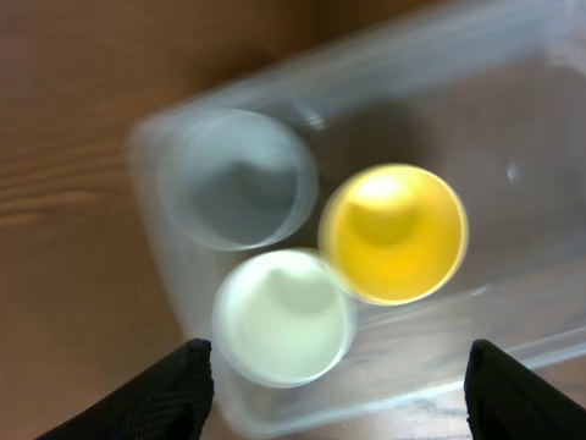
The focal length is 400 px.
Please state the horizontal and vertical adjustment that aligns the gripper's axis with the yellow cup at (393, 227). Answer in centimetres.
right 3.5 centimetres, down 3.5 centimetres
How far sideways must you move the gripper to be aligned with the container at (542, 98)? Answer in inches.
right 6.0 inches
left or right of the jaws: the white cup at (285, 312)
left
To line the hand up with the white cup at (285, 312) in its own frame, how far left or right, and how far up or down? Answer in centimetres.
left 2.9 centimetres, down 7.7 centimetres
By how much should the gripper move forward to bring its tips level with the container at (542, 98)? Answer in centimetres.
23.0 centimetres
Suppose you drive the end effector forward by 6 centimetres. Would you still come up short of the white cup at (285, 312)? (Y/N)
Y
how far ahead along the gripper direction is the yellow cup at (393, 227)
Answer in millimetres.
139 millimetres
